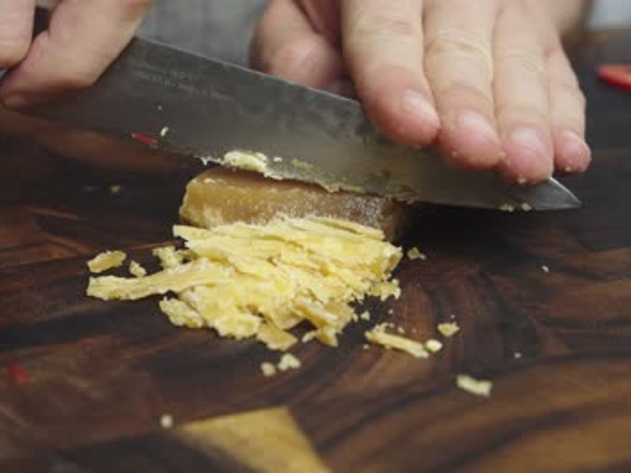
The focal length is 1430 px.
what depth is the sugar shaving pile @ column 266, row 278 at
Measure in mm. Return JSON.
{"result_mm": 408}
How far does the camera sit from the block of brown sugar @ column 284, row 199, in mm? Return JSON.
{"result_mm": 431}
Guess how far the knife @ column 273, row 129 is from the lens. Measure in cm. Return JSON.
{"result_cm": 43.1}
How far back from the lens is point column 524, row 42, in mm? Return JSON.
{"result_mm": 462}
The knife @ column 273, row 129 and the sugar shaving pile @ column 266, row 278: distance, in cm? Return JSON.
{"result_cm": 5.0}
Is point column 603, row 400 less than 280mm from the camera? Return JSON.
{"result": false}
